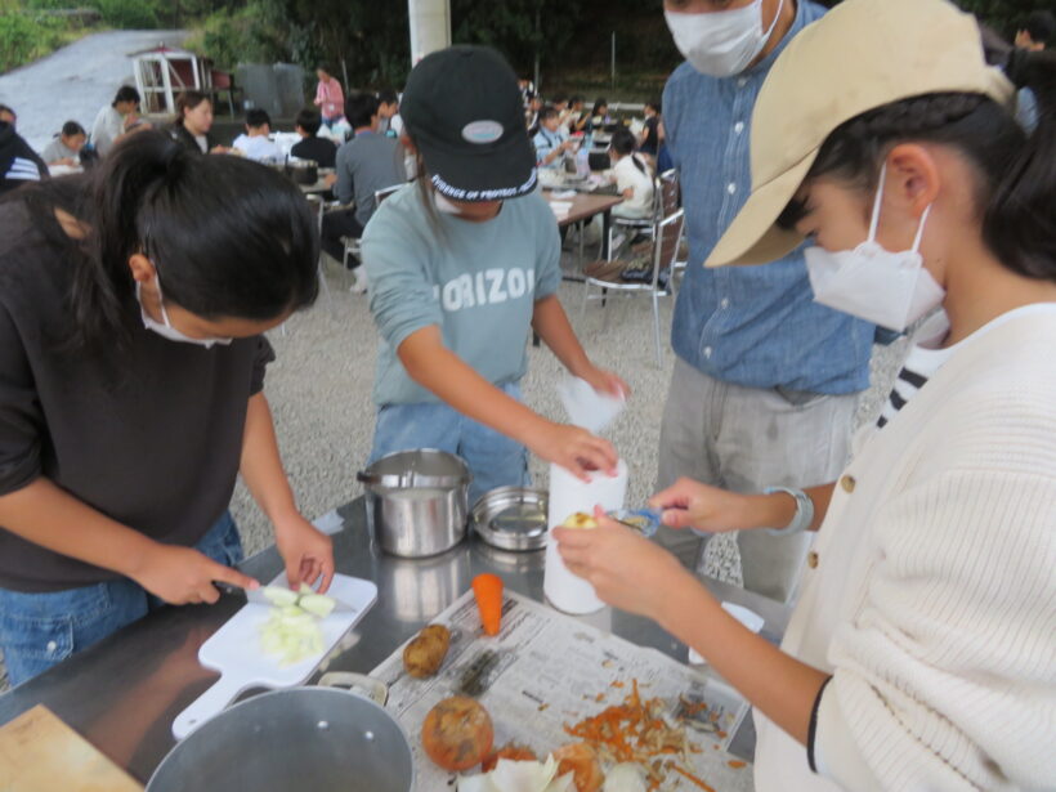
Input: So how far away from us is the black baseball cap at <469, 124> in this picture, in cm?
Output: Approximately 127.9 cm
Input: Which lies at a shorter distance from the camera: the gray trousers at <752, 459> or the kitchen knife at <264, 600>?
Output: The kitchen knife
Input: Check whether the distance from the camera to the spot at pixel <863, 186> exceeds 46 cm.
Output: Yes
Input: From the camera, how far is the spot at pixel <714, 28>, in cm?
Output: Approximately 131.8 cm
